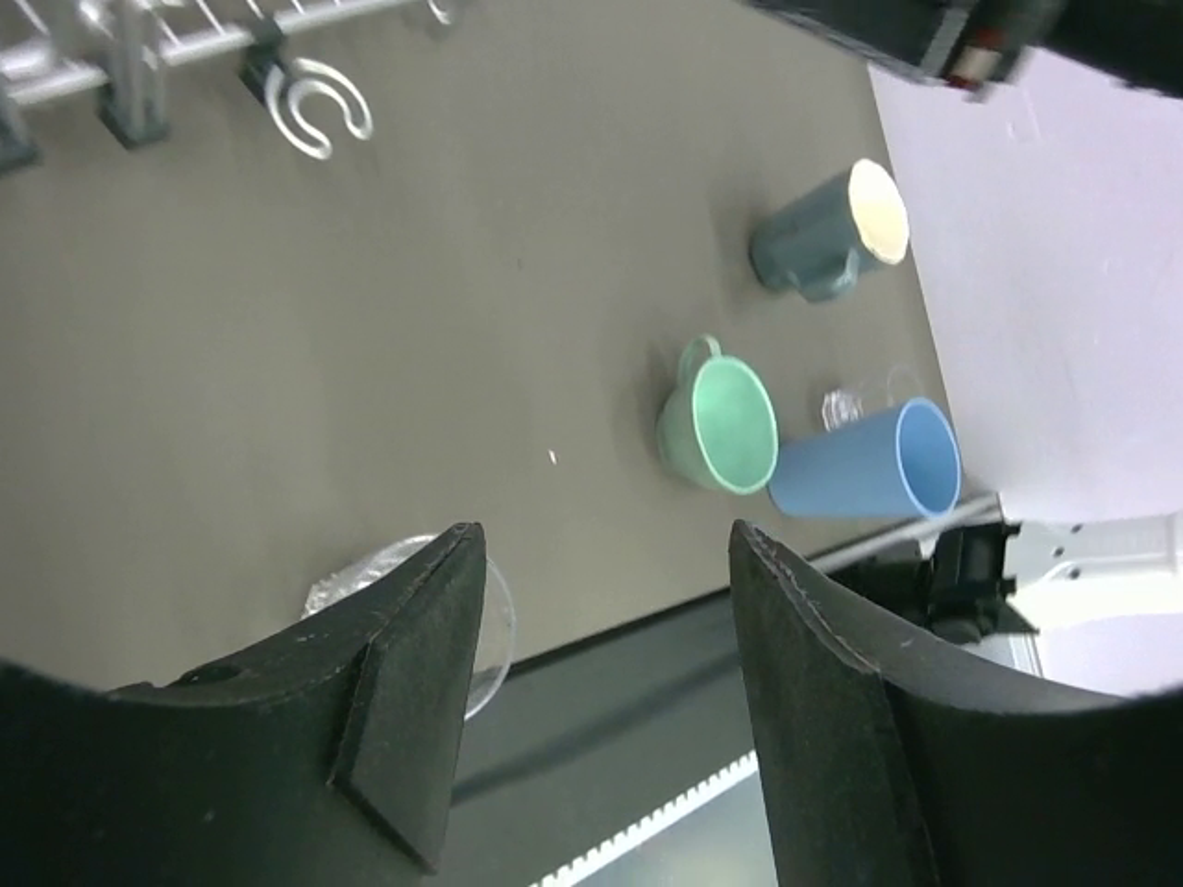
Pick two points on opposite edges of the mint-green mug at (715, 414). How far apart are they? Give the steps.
Physical size ~ 8.7 cm
Opposite edges: (669, 398), (778, 436)
Size in pixels = sqrt((778 - 669)**2 + (436 - 398)**2) = 115 px
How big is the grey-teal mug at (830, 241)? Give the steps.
Physical size ~ 13.2 cm
Opposite edges: (762, 284), (901, 197)
Size in pixels = sqrt((901 - 762)**2 + (284 - 197)**2) = 164 px
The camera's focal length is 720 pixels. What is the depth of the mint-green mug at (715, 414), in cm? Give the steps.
Depth = focal length * physical size / size in pixels = 720 * 8.7 / 115 = 54.5 cm
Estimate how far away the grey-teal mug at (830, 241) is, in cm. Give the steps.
Depth = focal length * physical size / size in pixels = 720 * 13.2 / 164 = 58.0 cm
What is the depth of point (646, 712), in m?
0.485
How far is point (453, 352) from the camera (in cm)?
44.5
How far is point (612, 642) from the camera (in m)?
0.480
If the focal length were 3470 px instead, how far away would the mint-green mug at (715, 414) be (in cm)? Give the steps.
Depth = focal length * physical size / size in pixels = 3470 * 8.7 / 115 = 262.5 cm
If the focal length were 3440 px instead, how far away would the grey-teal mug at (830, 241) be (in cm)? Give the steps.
Depth = focal length * physical size / size in pixels = 3440 * 13.2 / 164 = 276.9 cm
